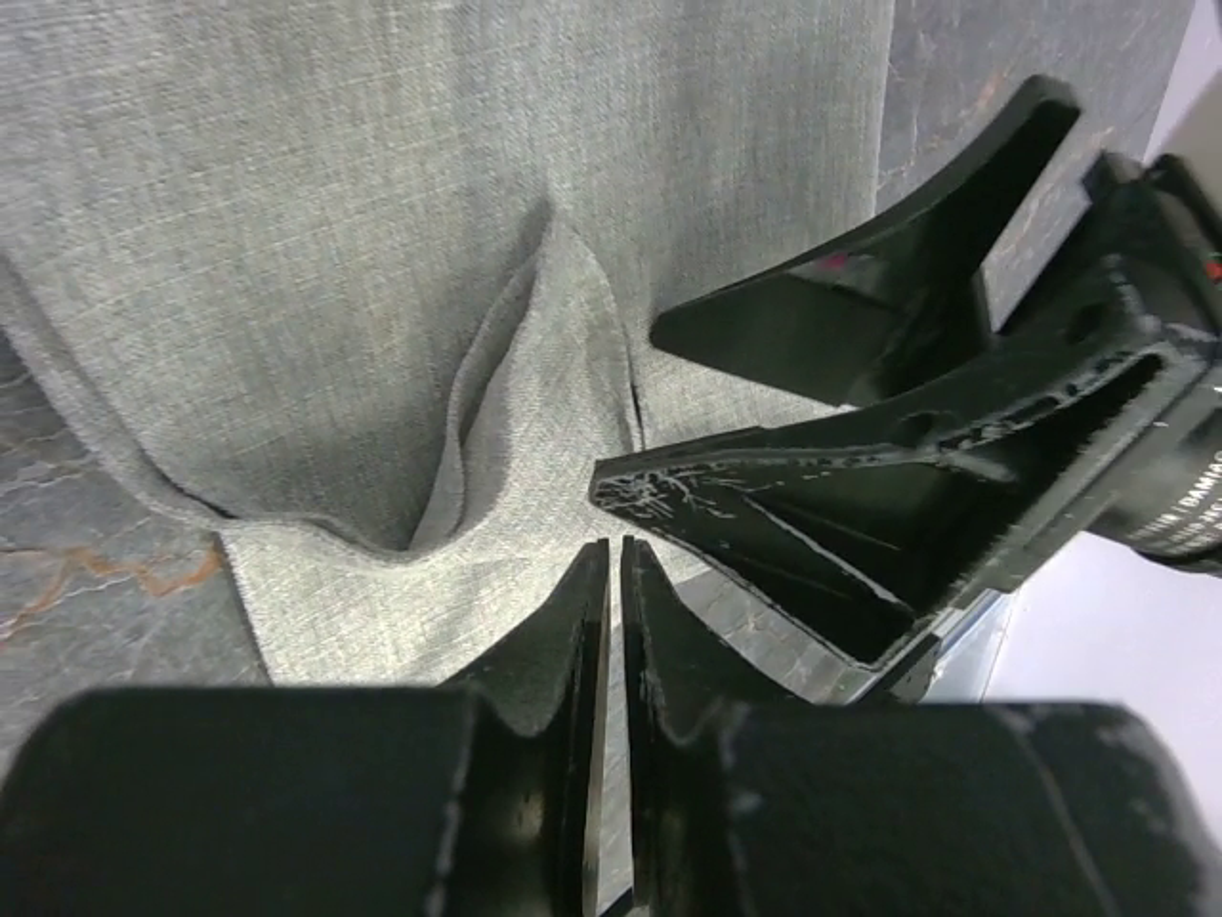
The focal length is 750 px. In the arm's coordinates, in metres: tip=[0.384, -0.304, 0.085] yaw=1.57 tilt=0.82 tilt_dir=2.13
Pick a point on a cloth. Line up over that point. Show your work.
Cloth: pixel (346, 256)
Spot straight below the gripper: (426, 436)
Error right in the image ≈ -0.014 m
Error up in the image ≈ 0.050 m
Image right, in the arm's axes = (cos(yaw), sin(yaw)) = (cos(1.57), sin(1.57)) = (0.001, 1.000)
Image up, in the arm's axes = (-sin(yaw), cos(yaw)) = (-1.000, 0.001)
Move = error right × image right + error up × image up = -0.014 × (0.001, 1.000) + 0.050 × (-1.000, 0.001) = (-0.050, -0.014) m
Target = tip + move = (0.384, -0.304) + (-0.050, -0.014) = (0.334, -0.318) m
Length of the move = √((-0.050)² + (-0.014)²) = 0.052 m
Lined up to begin with (within 0.02 m)? 0.052 ≥ 0.02, so no
